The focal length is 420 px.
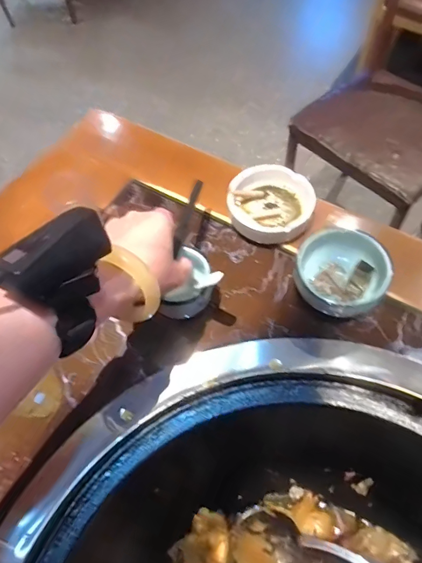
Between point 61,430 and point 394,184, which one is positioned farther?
point 394,184

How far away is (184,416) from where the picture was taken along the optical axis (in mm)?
431

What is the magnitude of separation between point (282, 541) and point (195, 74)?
8.203ft

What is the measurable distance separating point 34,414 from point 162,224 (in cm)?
23.5

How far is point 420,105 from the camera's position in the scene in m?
1.07

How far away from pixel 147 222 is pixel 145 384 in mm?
173

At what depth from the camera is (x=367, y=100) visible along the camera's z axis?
1.10m

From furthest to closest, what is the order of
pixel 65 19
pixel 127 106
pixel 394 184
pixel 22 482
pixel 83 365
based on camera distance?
pixel 65 19
pixel 127 106
pixel 394 184
pixel 83 365
pixel 22 482

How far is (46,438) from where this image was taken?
416mm

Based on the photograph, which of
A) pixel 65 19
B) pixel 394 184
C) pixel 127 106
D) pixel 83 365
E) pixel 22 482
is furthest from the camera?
pixel 65 19

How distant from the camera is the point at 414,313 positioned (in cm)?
46.7

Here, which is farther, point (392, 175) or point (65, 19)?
point (65, 19)

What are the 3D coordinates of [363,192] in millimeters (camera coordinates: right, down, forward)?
(557, -326, 1545)

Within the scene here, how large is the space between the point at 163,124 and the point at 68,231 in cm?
151.1

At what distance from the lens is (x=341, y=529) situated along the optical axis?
0.48m

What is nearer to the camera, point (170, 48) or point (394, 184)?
point (394, 184)

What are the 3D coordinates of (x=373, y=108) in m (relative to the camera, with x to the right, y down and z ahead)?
(0.418, -0.445, 1.086)

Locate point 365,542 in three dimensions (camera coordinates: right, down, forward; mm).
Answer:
(170, 288, 465)

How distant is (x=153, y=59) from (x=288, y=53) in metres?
0.80

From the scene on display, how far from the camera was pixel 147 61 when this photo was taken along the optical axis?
7.979 feet

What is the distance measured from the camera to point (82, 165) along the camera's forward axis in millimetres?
593

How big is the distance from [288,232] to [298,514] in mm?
322

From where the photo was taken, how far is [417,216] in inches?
58.02
